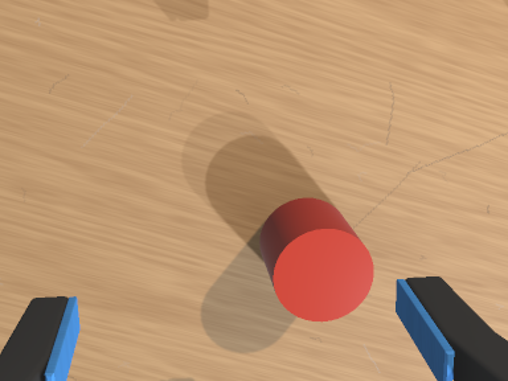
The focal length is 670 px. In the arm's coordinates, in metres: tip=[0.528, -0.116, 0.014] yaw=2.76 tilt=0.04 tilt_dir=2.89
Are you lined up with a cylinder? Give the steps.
Cylinder: at (315, 259)
Spot straight below the gripper: (212, 200)
Offset right in the image ~ 0.030 m
Offset up in the image ~ -0.011 m
Image right, in the arm's axes = (cos(yaw), sin(yaw)) = (cos(2.76), sin(2.76)) = (-0.928, 0.372)
Image up, in the arm's axes = (-sin(yaw), cos(yaw)) = (-0.372, -0.928)
Move = offset right * image right + offset up * image up = 0.030 * (-0.928, 0.372) + (-0.011) * (-0.372, -0.928) = (-0.024, 0.021) m
Goal = tip + move = (0.528, -0.116) + (-0.024, 0.021) = (0.504, -0.095) m
Distance to move = sqrt((-0.024)**2 + 0.021**2) = 0.032 m
Lined up (within 0.02 m)? 0.032 >= 0.02, so no
